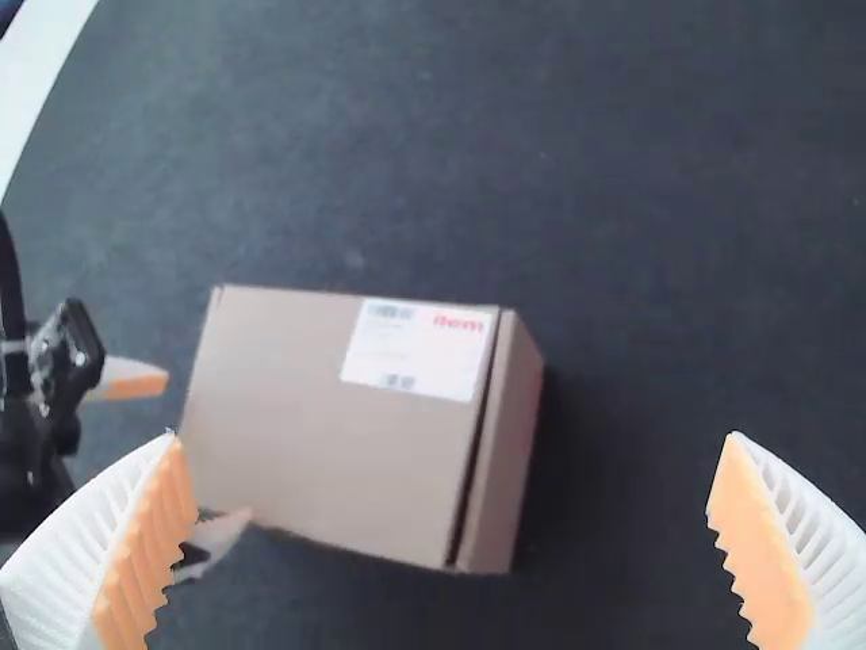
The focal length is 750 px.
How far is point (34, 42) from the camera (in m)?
0.75
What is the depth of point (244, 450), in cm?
37.4
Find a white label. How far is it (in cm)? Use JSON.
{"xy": [414, 347], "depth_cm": 36.0}
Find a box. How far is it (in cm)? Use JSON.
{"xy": [357, 420], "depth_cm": 35.8}
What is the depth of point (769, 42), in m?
0.46
